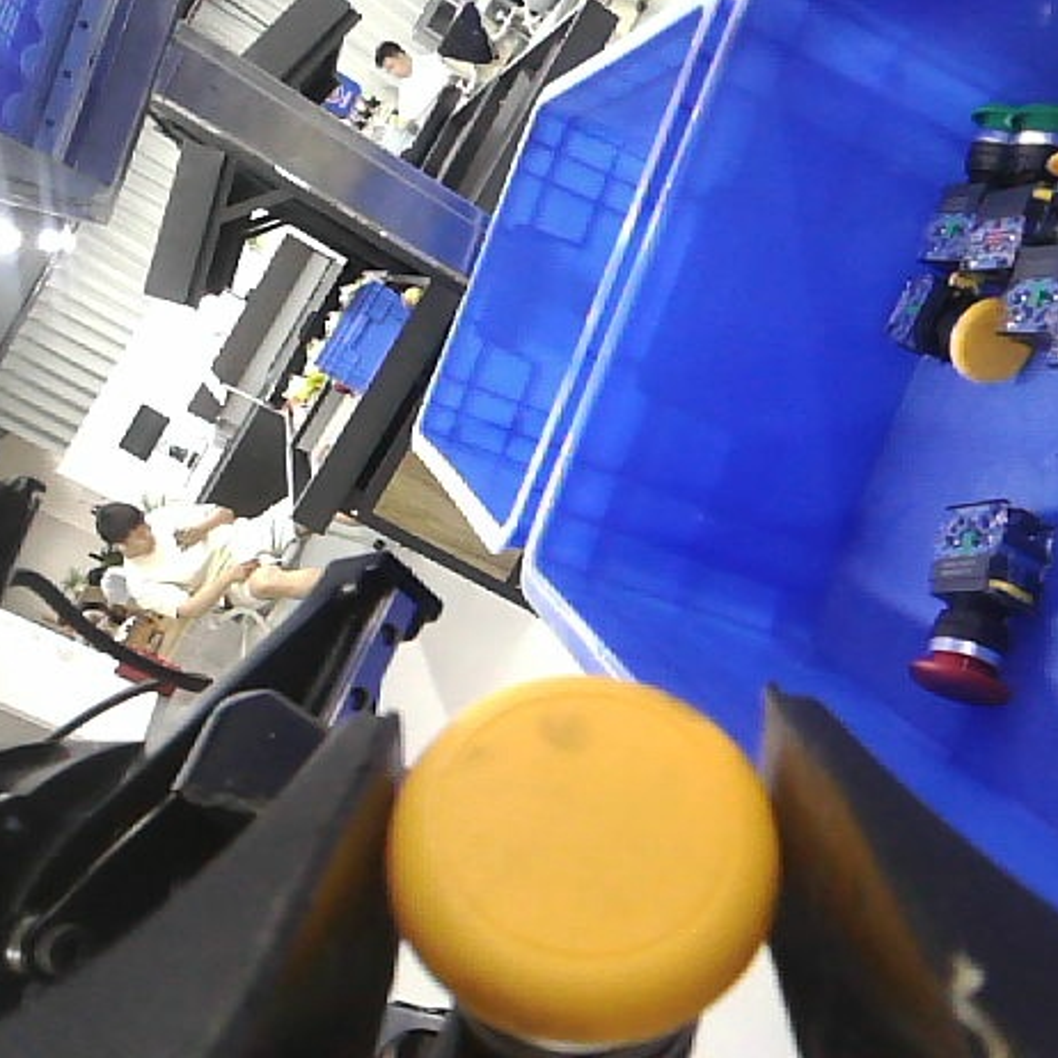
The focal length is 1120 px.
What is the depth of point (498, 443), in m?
1.02
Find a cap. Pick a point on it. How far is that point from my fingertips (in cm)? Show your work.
Where the fingertips would meet: at (589, 792), depth ≈ 11.7 cm
Cap: at (585, 878), depth ≈ 9.5 cm
Forward = object depth - fingertip depth = 9.5 - 11.7 = -2.2 cm
Right of the fingertips ≈ -0.1 cm
Down from the fingertips ≈ 0.1 cm
Distance = sqrt(forward^2 + right^2 + down^2) = sqrt((-2.2)^2 + (-0.1)^2 + 0.1^2) = 2.2 cm
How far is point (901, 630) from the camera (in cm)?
52.4
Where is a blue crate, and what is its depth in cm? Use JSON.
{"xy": [798, 372], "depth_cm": 56.6}
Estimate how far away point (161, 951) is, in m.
0.07
